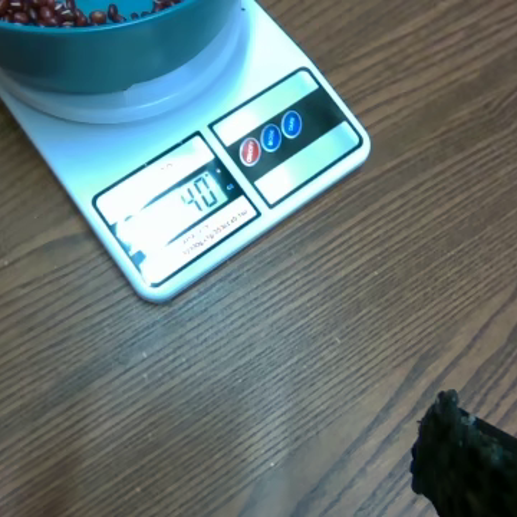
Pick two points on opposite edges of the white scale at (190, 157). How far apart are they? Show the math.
Real size ≈ 15.0 cm
Edges: (64, 187), (283, 33)
Size in the image = √((283 - 64)² + (187 - 33)²) = 268 px
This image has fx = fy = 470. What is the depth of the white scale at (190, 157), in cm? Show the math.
Depth = focal length × real size / size in the image = 470 × 15.0 / 268 = 26.3 cm
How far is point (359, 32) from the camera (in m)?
0.29
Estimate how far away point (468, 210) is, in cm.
26.2
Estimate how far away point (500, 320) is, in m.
0.24
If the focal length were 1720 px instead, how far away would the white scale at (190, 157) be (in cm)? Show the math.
Depth = focal length × real size / size in the image = 1720 × 15.0 / 268 = 96.3 cm
